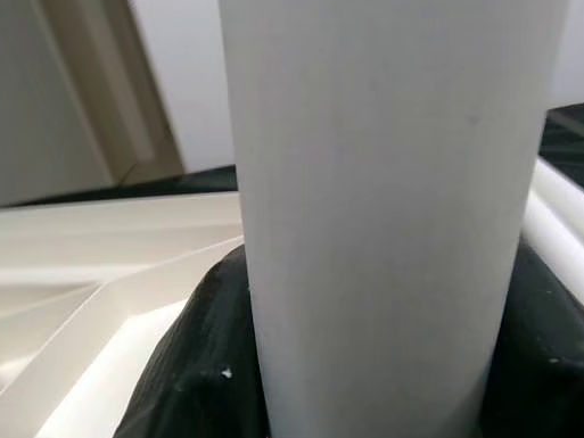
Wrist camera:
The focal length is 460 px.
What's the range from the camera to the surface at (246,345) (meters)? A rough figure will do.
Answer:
0.06 meters
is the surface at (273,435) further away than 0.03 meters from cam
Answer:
yes
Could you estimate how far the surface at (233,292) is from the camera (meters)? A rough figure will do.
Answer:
0.07 meters
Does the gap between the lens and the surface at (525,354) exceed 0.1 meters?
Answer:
no
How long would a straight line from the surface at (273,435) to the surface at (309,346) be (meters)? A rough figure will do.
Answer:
0.02 meters
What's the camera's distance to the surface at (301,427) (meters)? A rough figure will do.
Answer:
0.06 meters
